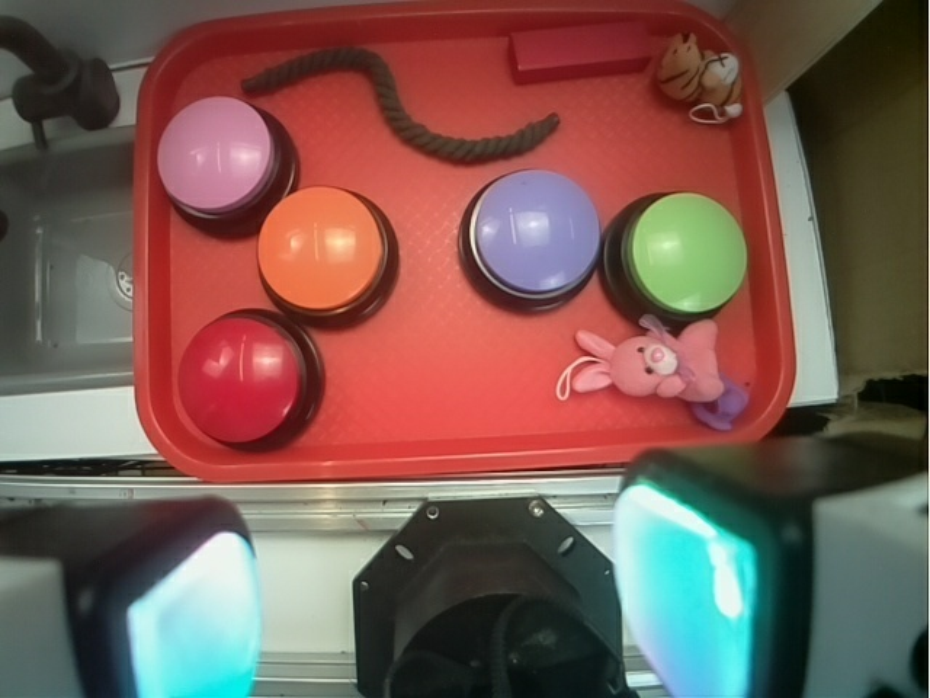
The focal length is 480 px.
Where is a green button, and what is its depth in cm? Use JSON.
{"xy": [689, 252], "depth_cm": 26.8}
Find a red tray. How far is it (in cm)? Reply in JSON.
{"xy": [436, 436], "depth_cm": 29.2}
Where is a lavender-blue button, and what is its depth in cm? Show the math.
Location: (538, 230)
Endpoints: (470, 235), (599, 235)
Apparent size = 599 - 470 = 129 px
Real size ≈ 7.5 cm
Depth = focal length * real size / apparent size = 480 * 7.5 / 129 = 27.9 cm
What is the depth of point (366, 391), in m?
0.293
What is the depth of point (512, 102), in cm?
30.7
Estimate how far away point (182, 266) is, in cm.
29.8
